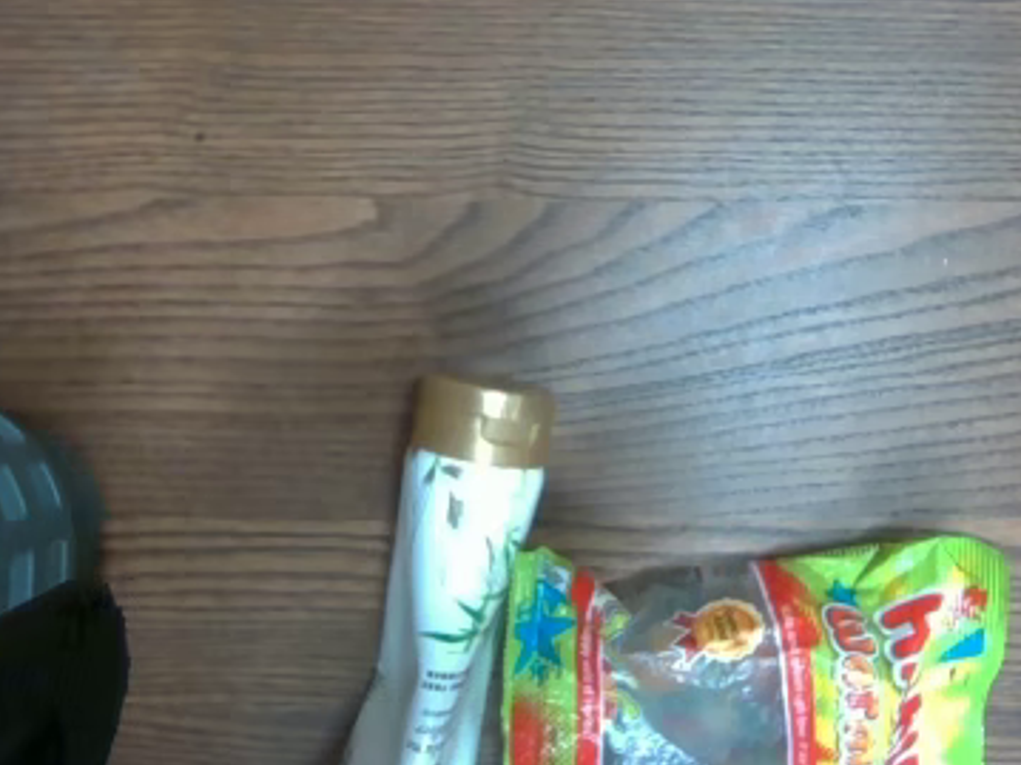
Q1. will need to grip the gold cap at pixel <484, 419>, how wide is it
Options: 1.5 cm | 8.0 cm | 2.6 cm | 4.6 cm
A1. 2.6 cm

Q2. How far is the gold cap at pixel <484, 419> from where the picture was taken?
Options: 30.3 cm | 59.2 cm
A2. 30.3 cm

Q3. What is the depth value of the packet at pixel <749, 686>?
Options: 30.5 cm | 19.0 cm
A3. 30.5 cm

